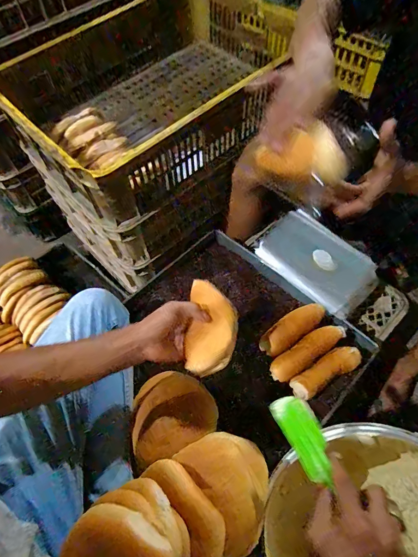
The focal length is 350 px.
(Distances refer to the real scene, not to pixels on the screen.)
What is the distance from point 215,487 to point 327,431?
0.631 ft

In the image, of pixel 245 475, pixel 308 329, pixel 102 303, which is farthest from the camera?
pixel 308 329

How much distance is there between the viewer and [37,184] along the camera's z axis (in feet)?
3.372

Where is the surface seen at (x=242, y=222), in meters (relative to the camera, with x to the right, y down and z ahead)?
(0.081, -0.126, 0.865)

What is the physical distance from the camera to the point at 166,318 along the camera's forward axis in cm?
50.4

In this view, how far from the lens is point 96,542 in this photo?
1.076 ft

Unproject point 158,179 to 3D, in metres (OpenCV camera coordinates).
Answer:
(-0.102, -0.190, 0.729)

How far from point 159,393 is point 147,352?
0.114 metres

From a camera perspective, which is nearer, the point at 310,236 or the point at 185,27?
the point at 310,236

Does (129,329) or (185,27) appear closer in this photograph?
(129,329)

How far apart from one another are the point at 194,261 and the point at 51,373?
44.0cm

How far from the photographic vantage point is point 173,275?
2.620 feet

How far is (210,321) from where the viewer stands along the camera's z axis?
1.722ft

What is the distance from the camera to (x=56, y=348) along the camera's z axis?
0.451 metres

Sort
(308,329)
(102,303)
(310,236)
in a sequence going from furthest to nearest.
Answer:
(310,236) > (308,329) > (102,303)

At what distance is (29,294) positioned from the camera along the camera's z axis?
0.959 m

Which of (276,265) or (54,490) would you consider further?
(276,265)

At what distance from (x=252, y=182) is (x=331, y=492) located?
63.0cm

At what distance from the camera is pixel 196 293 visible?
54.8 centimetres

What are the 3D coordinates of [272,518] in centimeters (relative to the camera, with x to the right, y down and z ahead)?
(11.3, 42.6, 55.9)

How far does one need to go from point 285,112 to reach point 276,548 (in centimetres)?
81.7

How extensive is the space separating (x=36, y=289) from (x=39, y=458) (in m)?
0.607

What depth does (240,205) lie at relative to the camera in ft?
2.744
